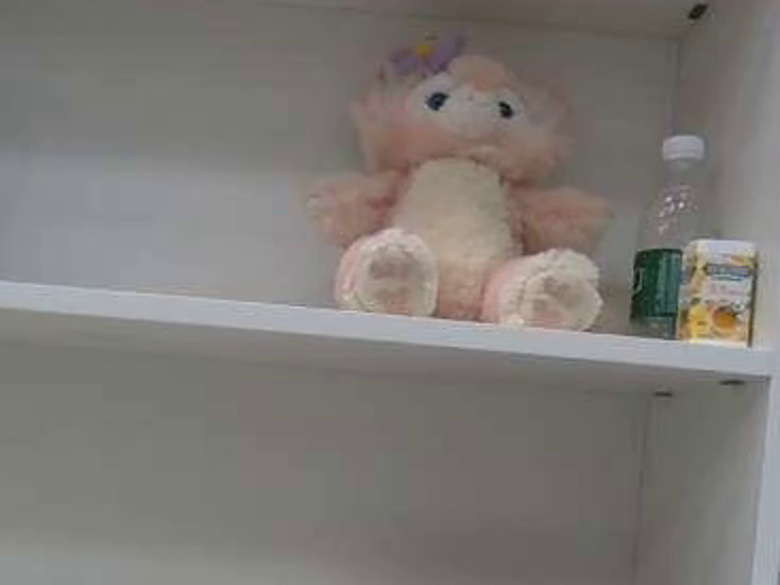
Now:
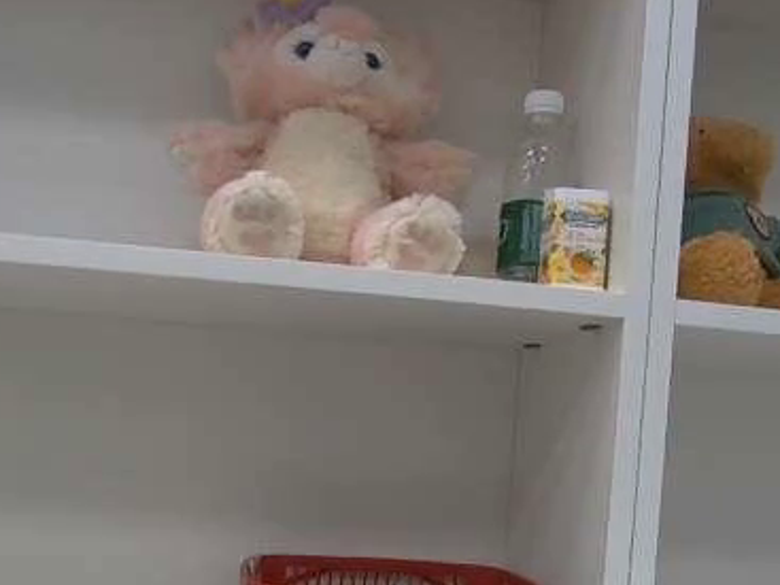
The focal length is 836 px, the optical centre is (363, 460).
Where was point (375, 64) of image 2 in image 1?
[508, 113]
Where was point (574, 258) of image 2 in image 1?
[717, 312]
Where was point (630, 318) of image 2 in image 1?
[777, 375]
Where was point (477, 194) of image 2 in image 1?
[611, 241]
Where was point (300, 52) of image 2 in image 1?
[433, 103]
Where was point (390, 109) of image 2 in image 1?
[522, 157]
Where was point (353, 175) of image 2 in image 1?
[485, 225]
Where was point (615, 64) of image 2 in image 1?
[762, 110]
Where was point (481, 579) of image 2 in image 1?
out of view
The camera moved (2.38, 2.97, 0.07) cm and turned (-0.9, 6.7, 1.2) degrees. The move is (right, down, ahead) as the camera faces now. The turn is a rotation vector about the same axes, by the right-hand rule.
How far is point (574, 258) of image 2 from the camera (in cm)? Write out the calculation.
Match in image 1: (717, 312)
Lens distortion: small
With the camera's turn undone = (717, 312) rotated by (0.9, -6.7, -1.2) degrees = (604, 299)
Parallax in y = 299 - 258 = 41 px
Pixels from centre = 299 - 460 = -161 px
Depth = (focal length × move down - pixels from centre × move ahead) / parallax = (836 × 2.97 - (-161) × 0.07) / 41 = (2482.92 - (-11.27)) / 41 = 2494.19 / 41 = 60.8 cm
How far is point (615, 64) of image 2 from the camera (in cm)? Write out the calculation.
Match in image 1: (762, 110)
Lens distortion: small
With the camera's turn undone = (762, 110) rotated by (0.9, -6.7, -1.2) degrees = (643, 104)
Parallax in y = 104 - 64 = 40 px
Pixels from centre = 104 - 460 = -356 px
Depth = (focal length × move down - pixels from centre × move ahead) / parallax = (836 × 2.97 - (-356) × 0.07) / 40 = (2482.92 - (-24.92)) / 40 = 2507.84 / 40 = 62.7 cm
